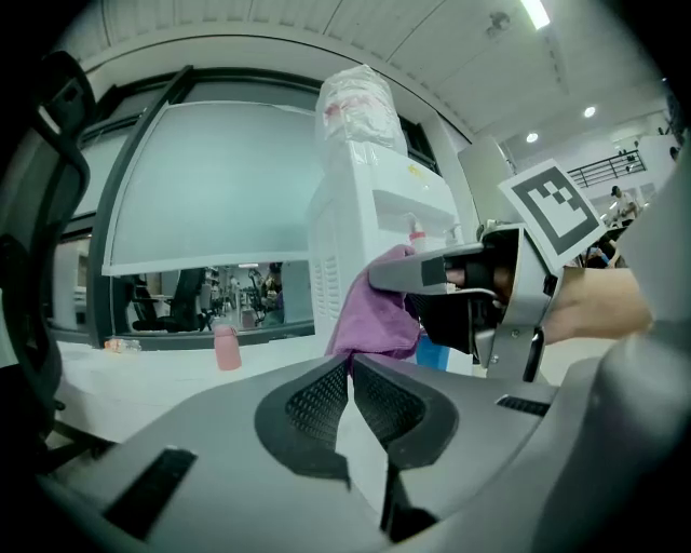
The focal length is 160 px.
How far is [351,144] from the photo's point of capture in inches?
8.30

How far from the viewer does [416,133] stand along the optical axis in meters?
1.596

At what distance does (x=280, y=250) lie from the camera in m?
0.793

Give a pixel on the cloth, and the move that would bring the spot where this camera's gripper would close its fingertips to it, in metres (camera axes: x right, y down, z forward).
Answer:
(377, 307), offset (0.019, -0.025, 0.032)

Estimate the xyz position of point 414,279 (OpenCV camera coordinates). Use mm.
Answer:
(51, 3, 119)

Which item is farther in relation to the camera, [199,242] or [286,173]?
[286,173]

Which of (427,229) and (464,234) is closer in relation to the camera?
(427,229)

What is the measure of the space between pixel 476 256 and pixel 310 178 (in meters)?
1.045

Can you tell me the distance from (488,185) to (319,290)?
168.9cm

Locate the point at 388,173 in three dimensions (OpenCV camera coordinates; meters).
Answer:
(0.064, -0.161, 0.230)

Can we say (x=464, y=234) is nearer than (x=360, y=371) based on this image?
No

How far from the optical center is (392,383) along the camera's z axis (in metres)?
0.068

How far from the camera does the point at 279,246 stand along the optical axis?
792 mm

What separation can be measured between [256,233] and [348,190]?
699 mm

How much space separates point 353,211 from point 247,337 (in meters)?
0.701

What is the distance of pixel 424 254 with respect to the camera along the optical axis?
0.114 m

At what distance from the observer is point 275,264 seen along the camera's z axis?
80.6 cm

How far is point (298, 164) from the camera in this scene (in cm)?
87.4
